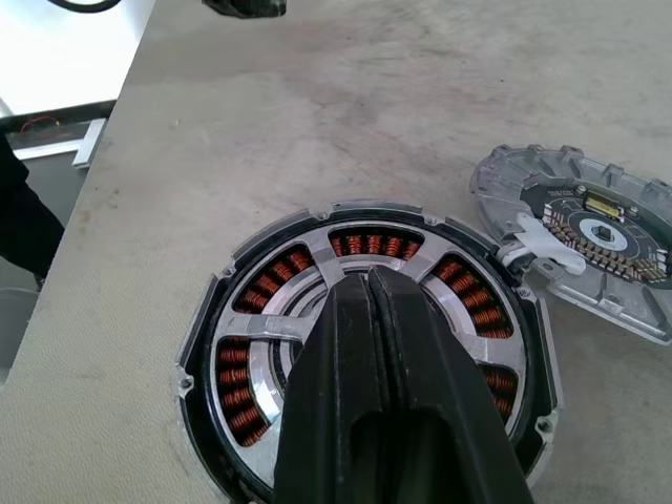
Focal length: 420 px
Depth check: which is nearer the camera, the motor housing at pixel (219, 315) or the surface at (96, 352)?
The motor housing at pixel (219, 315).

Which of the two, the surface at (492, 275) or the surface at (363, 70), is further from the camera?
The surface at (363, 70).

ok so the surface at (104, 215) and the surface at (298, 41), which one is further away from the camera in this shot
The surface at (298, 41).

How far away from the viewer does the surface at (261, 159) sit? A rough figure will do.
Roughly 22 centimetres.

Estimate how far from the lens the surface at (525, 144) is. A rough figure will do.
Roughly 21 centimetres.

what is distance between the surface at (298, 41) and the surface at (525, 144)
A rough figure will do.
Roughly 18 centimetres.

